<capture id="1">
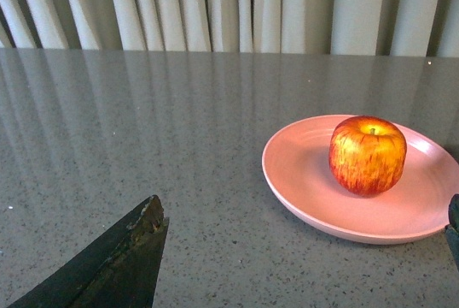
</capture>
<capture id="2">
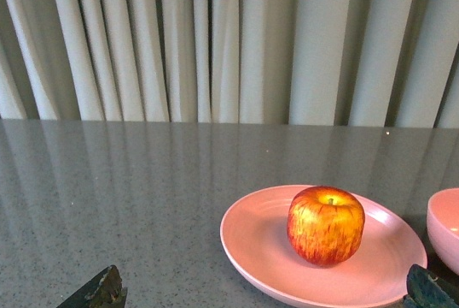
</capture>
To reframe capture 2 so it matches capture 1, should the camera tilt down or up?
Down.

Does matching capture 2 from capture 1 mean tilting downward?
No.

